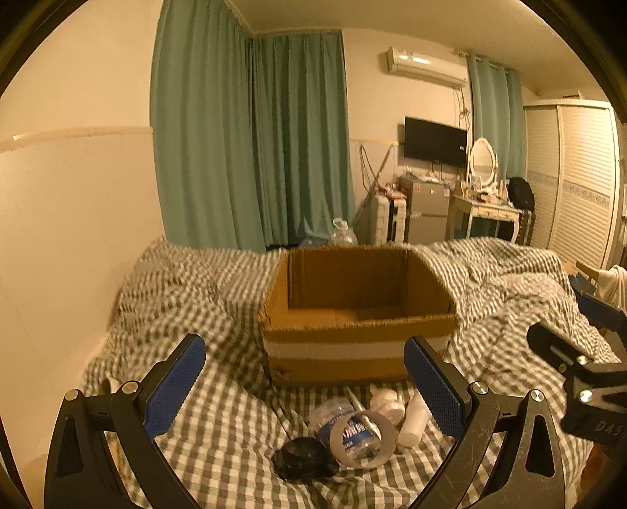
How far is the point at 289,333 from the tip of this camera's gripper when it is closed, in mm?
161

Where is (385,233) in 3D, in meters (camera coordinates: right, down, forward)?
(0.707, -0.304, 2.005)

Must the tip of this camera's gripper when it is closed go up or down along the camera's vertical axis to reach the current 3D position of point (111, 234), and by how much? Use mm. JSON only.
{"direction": "up", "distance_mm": 136}

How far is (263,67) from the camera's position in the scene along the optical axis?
5.905 ft

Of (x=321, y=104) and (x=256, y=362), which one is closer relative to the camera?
(x=256, y=362)

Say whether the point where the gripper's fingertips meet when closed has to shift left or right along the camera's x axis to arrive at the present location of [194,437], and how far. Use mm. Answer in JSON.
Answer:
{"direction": "left", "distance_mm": 122}

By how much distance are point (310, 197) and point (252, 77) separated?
1397 mm

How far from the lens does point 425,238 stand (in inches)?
79.19

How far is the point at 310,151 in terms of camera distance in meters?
2.100

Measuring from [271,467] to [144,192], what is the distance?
897 mm

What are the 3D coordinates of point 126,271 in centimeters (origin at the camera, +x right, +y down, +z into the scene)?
(-57.1, 1.0, 62.3)

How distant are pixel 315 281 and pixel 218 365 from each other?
0.874 feet

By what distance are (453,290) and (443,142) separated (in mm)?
2121

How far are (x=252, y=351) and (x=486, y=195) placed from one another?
8.347ft

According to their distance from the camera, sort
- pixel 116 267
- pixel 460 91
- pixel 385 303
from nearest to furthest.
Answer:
1. pixel 385 303
2. pixel 116 267
3. pixel 460 91

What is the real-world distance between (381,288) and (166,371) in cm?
48.8

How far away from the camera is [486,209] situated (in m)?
1.751

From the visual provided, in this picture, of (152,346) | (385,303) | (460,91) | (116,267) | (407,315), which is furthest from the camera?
(460,91)

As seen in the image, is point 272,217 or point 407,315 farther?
point 272,217

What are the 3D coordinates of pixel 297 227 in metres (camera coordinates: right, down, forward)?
(-0.075, -0.419, 2.456)

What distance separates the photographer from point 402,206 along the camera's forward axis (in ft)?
6.156

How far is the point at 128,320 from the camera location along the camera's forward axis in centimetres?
45.6

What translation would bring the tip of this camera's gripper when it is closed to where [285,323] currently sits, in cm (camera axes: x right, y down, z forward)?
(-3.9, 7.9, 36.3)

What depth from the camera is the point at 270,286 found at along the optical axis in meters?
0.364

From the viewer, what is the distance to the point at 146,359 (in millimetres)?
301

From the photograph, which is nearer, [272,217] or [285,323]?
[285,323]

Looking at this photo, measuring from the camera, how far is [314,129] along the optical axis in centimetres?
203.3
